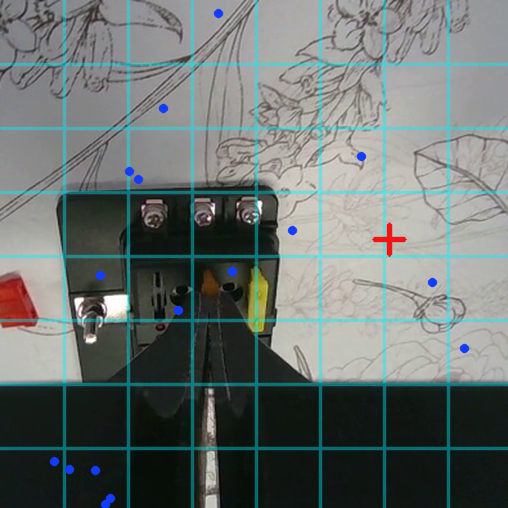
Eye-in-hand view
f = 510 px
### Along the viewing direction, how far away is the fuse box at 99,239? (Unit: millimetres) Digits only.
164

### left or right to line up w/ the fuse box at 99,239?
left

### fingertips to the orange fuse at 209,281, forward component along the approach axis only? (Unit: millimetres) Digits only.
8

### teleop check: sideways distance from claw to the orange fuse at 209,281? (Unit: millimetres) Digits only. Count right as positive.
+4

